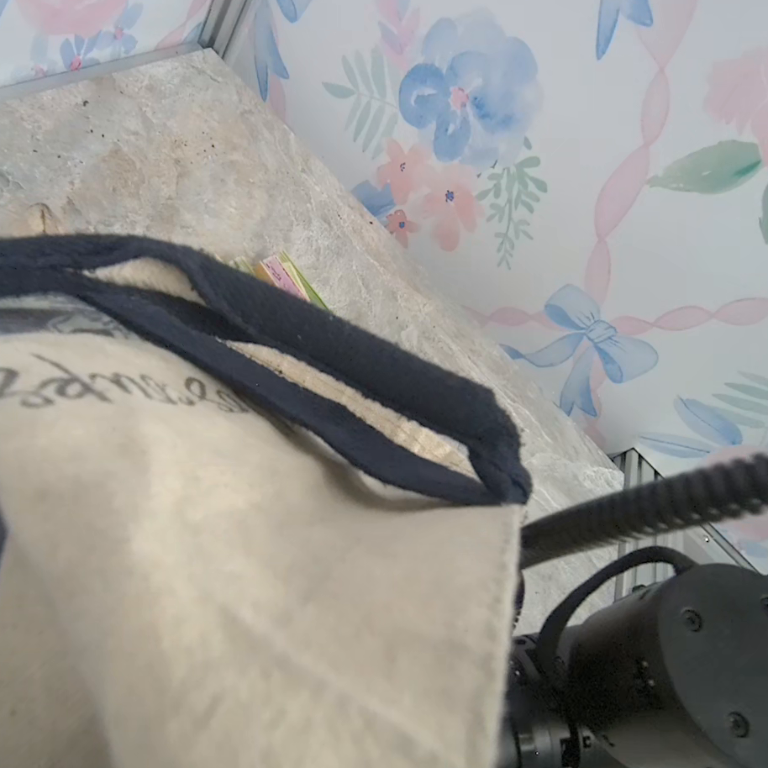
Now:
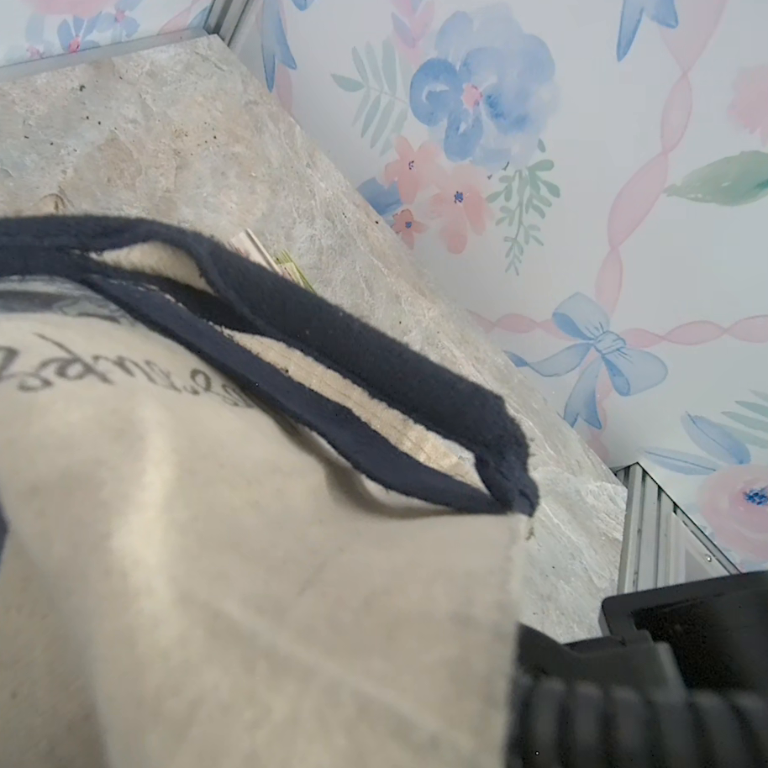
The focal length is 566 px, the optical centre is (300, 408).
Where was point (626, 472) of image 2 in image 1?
[622, 457]
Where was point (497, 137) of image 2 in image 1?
[485, 137]
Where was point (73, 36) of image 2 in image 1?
[75, 54]
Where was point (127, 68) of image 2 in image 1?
[127, 83]
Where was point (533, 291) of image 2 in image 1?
[525, 285]
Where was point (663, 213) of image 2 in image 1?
[647, 204]
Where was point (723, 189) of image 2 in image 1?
[703, 178]
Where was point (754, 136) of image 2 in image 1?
[730, 126]
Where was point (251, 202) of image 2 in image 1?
[250, 207]
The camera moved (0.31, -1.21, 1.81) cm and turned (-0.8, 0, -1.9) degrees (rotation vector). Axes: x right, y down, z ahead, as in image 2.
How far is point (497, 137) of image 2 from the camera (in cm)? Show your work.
Match in image 1: (485, 137)
Lens distortion: small, but non-square pixels can throw off triangulation
Estimated depth ≈ 59.8 cm
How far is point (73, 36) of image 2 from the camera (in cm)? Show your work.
Match in image 1: (75, 54)
Lens distortion: small, but non-square pixels can throw off triangulation
Estimated depth ≈ 50.2 cm
